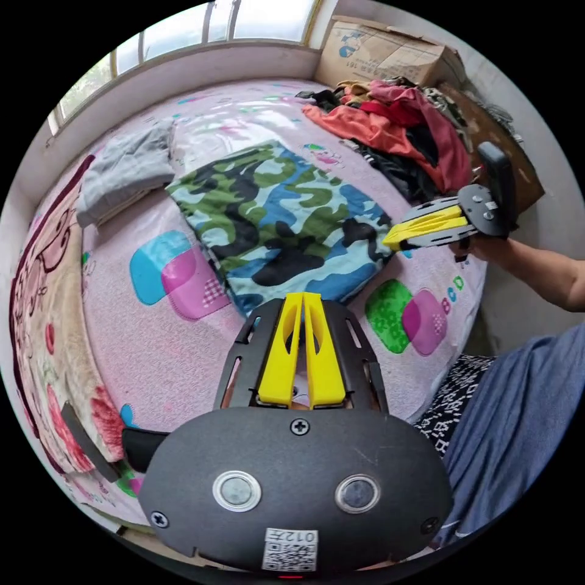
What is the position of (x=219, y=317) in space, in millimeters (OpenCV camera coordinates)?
(-118, 31, 254)

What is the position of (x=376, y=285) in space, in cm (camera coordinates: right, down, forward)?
(16.3, -2.4, 31.5)

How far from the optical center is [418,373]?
0.278 m

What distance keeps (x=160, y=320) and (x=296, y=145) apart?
0.586 meters

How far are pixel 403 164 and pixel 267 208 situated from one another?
54.7 cm

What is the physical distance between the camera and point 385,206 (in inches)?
15.42

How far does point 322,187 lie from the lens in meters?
0.298

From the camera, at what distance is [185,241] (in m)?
0.278

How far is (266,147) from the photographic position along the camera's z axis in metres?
0.311

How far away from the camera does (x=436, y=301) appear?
0.335 m

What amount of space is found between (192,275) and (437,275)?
0.569 metres

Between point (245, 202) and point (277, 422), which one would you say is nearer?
point (277, 422)

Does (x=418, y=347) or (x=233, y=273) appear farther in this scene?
(x=418, y=347)

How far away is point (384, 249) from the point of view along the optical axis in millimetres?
269

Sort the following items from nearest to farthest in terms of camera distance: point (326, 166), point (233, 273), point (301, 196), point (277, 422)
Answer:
point (277, 422)
point (233, 273)
point (301, 196)
point (326, 166)

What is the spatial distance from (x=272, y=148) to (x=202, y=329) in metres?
0.422

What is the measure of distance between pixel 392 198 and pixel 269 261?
436 mm

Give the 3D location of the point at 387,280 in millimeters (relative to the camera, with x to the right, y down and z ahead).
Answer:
(194, -36, 325)

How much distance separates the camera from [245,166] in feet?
0.949

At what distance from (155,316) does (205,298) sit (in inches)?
4.00

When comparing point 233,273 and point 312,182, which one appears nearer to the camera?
point 233,273

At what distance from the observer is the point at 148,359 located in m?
0.218

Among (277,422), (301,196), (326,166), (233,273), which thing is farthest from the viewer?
(326,166)
